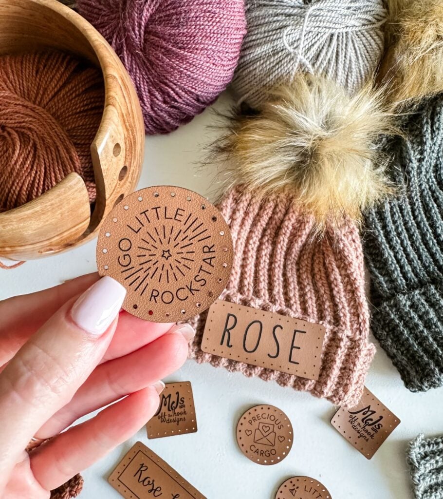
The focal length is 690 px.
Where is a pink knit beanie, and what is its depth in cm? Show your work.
Location: (299, 288)
Edges: (241, 186), (358, 400)
Size in pixels = sqrt((358 - 241)^2 + (400 - 186)^2) = 244 px
Real size ≈ 15.6 cm
Distance from the camera = focal length * real size / size in pixels = 690 * 15.6 / 244 = 44.1 cm
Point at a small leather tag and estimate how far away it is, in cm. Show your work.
Location: (264, 338)
Edges: (205, 324), (321, 354)
Size in pixels = sqrt((321 - 205)^2 + (354 - 324)^2) = 120 px
Real size ≈ 7.5 cm
Distance from the camera = focal length * real size / size in pixels = 690 * 7.5 / 120 = 43.1 cm
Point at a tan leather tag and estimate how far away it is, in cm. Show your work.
Location: (166, 252)
Edges: (124, 199), (208, 307)
Size in pixels = sqrt((208 - 124)^2 + (307 - 199)^2) = 137 px
Real size ≈ 7.1 cm
Distance from the camera = focal length * real size / size in pixels = 690 * 7.1 / 137 = 35.8 cm
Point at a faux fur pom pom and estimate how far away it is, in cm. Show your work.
Location: (313, 147)
Edges: (218, 143), (383, 158)
Size in pixels = sqrt((383 - 218)^2 + (158 - 143)^2) = 166 px
Real size ≈ 10.2 cm
Distance from the camera = focal length * real size / size in pixels = 690 * 10.2 / 166 = 42.4 cm
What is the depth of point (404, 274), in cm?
44.5
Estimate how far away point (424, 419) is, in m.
0.44
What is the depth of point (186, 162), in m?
0.47
